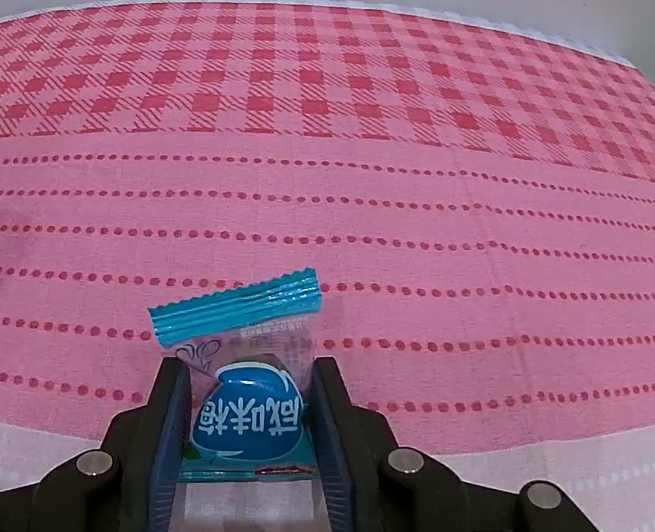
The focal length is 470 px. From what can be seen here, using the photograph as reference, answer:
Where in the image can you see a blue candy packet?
(248,392)

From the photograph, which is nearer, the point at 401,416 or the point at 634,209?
the point at 401,416

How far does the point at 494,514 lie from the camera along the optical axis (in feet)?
0.234

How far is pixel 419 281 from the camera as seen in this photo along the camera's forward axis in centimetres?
15.8

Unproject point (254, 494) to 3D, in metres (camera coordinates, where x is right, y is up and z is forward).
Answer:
(-0.017, -0.058, 0.109)

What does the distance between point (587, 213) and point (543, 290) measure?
6.1 centimetres

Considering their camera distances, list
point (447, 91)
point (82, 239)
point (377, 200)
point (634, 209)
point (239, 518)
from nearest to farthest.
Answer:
point (239, 518) < point (82, 239) < point (377, 200) < point (634, 209) < point (447, 91)

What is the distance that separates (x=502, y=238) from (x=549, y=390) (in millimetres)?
63

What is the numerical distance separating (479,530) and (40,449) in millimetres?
111

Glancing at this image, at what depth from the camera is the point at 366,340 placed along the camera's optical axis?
0.142m

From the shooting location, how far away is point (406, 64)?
253mm

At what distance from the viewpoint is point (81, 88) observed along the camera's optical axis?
21.0cm

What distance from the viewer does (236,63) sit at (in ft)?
0.766

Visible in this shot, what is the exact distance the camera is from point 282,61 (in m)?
0.238

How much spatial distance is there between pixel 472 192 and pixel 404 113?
57 millimetres

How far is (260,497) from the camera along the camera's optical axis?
0.358ft

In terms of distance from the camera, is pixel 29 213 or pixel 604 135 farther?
pixel 604 135

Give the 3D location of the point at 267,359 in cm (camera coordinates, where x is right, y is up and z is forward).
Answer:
(-1.3, -2.2, 10.6)
